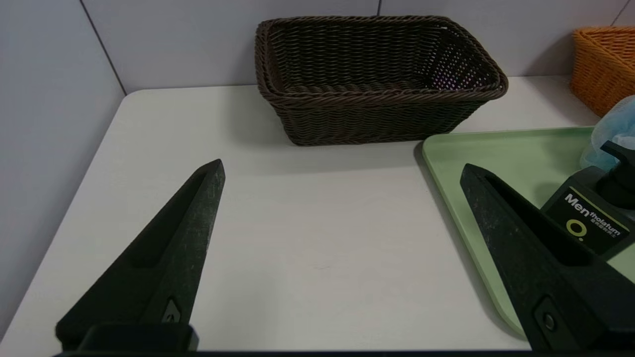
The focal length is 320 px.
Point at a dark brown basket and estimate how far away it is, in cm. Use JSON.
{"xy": [378, 78], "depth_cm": 52.3}
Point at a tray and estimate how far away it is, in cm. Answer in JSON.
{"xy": [530, 156], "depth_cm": 43.1}
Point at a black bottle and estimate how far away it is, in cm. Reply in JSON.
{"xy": [589, 206], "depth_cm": 25.9}
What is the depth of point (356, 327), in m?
0.280
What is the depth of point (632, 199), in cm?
23.7
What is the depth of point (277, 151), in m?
0.428
